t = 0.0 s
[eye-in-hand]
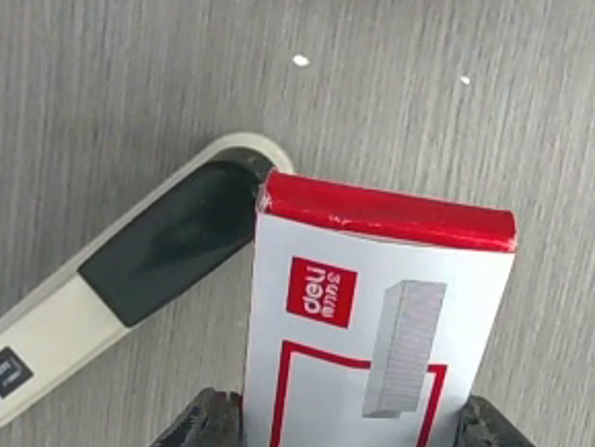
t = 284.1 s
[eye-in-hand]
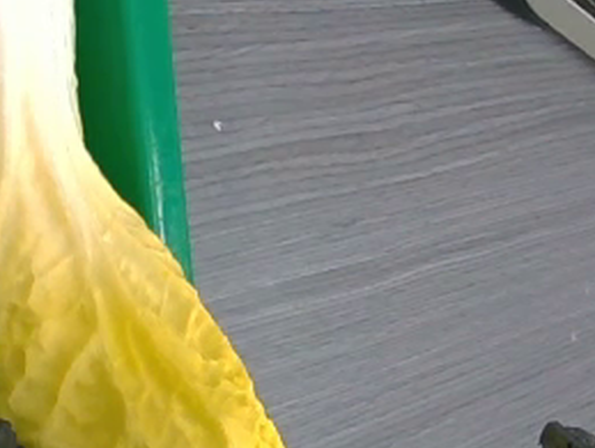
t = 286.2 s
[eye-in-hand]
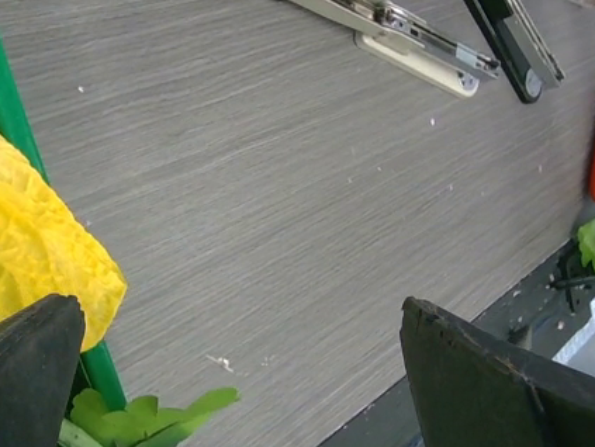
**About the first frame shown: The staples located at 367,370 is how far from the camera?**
~0.125 m

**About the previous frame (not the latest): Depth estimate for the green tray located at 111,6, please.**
~0.200 m

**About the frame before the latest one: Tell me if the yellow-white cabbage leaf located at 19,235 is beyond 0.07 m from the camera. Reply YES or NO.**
YES

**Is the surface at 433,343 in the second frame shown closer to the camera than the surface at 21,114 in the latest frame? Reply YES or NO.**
NO

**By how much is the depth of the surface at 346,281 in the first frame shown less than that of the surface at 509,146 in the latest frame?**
0.453 m

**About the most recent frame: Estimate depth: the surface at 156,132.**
~0.325 m

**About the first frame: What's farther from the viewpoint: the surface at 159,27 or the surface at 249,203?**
The surface at 159,27

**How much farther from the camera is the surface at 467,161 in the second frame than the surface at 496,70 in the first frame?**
0.052 m

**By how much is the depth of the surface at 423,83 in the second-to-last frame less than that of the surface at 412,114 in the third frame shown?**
0.133 m

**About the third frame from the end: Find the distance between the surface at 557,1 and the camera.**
~0.306 m

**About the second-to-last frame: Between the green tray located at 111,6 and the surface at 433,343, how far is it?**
~0.203 m

